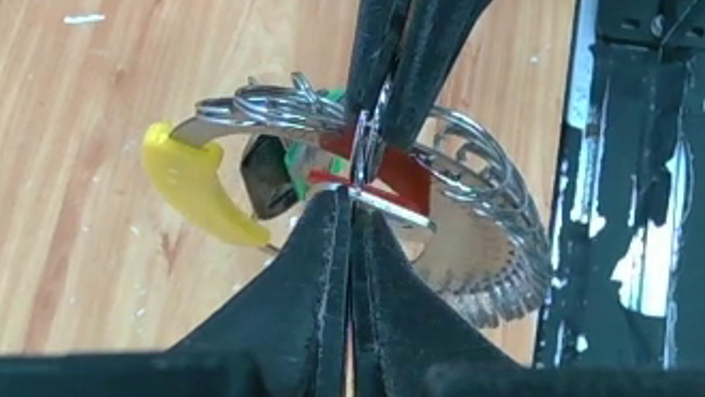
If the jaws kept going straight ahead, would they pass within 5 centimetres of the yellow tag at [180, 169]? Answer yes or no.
Yes.
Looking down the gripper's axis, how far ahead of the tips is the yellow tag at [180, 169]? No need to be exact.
Approx. 0.02 metres.
